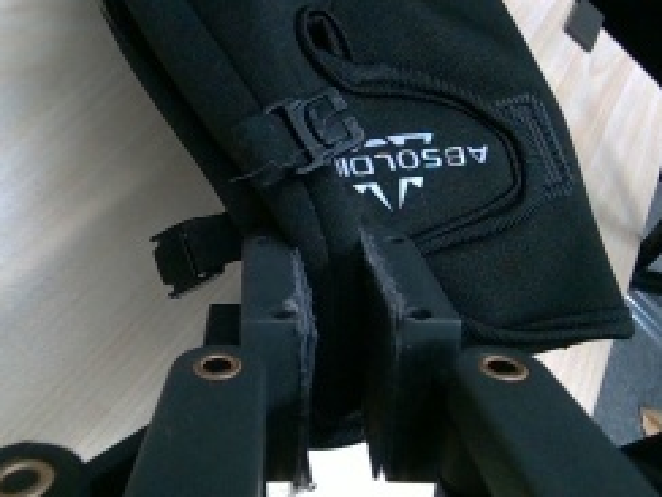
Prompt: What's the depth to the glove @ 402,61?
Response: 123 mm

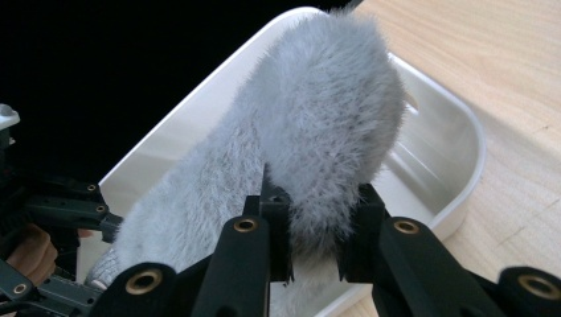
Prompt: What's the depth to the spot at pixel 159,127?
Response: 259 mm

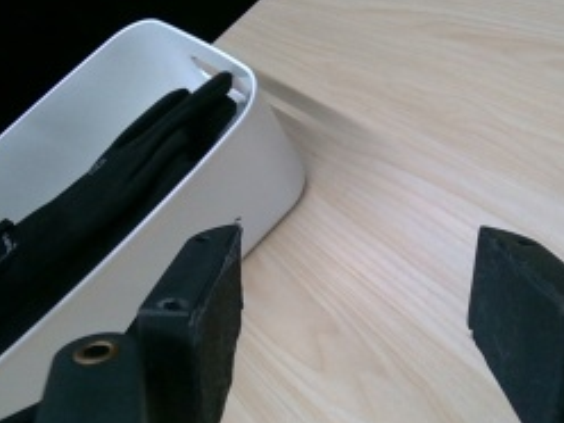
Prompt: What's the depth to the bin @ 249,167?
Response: 300 mm

